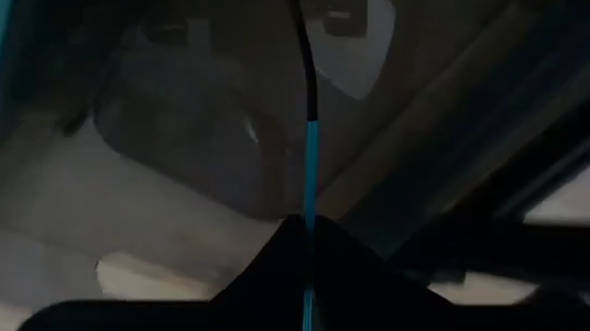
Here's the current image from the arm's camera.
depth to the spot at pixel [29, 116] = 6.2 inches
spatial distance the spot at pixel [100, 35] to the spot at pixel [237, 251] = 5.6 inches
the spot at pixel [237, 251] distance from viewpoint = 8.8 inches
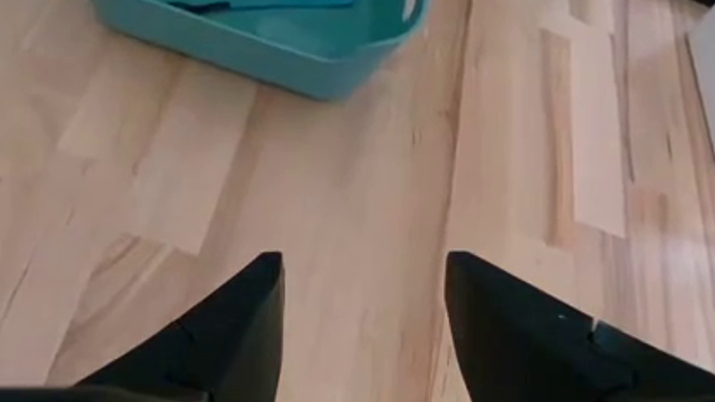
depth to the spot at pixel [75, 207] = 11.0 inches
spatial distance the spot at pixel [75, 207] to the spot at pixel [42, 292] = 1.8 inches
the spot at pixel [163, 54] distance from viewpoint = 13.3 inches
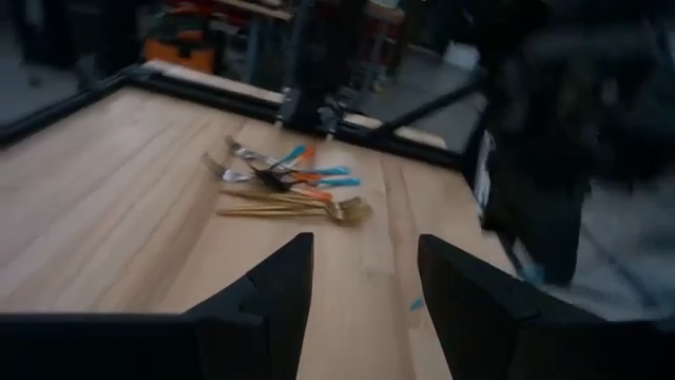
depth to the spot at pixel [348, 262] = 17.1 inches
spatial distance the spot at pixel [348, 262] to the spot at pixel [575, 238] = 11.0 inches
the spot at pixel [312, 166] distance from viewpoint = 24.0 inches
